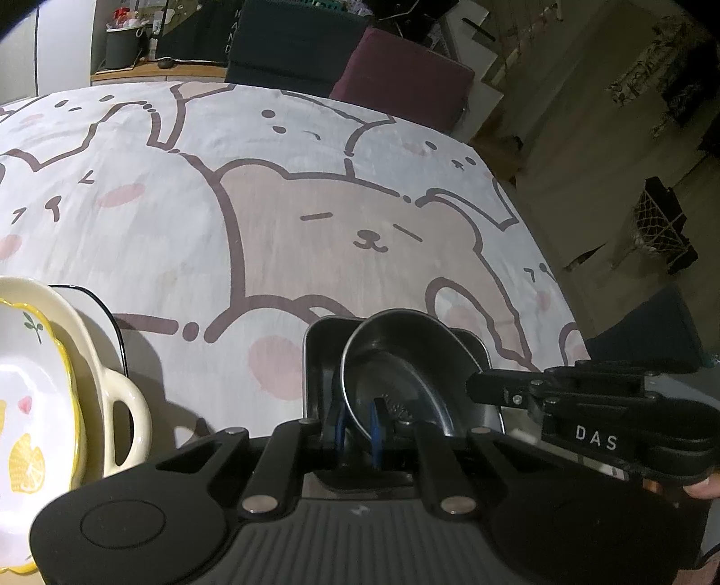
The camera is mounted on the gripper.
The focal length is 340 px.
distance camera to the surface at [424, 208] (meters): 0.394
camera-to-cream handled dish at [116, 401] distance (meters): 0.132
distance from the steel bowl at [405, 363] to the black-rimmed plate at [101, 305] (meters): 0.190
measured depth of the dark square dish at [316, 359] (meters): 0.188
nearest to cam (the black-rimmed plate at [101, 305]|the surface at [508, 278]): black-rimmed plate at [101, 305]
